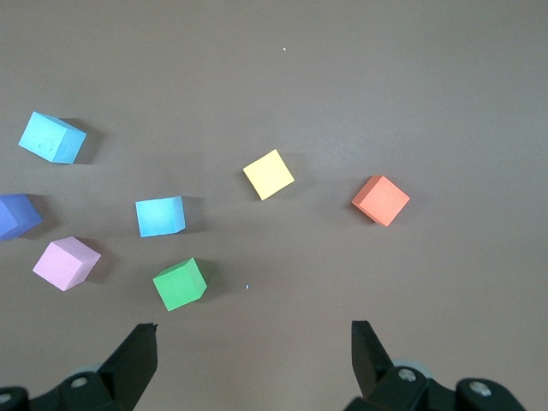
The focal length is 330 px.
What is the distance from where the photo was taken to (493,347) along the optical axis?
0.624 metres

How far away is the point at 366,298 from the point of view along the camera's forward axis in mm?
616

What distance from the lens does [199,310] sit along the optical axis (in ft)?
2.026

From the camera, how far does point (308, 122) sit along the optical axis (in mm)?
586

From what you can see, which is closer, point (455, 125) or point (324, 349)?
point (455, 125)

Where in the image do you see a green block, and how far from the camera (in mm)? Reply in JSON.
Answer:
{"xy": [181, 283], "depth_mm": 550}

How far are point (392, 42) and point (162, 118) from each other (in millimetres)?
425

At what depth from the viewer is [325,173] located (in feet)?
1.949

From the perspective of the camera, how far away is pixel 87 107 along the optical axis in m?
0.583

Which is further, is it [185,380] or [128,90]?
[185,380]

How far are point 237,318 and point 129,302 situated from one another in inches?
8.02

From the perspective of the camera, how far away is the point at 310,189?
0.597m

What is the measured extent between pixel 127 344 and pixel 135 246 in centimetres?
51.9

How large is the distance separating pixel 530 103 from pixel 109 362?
0.731 meters

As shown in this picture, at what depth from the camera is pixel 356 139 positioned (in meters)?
0.588

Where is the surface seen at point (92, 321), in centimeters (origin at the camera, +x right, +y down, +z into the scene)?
(-34.5, 21.6, 61.8)

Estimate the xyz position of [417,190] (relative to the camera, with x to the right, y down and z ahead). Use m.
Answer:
(0.255, -0.030, 0.597)

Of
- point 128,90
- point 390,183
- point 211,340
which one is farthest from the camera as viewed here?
point 211,340
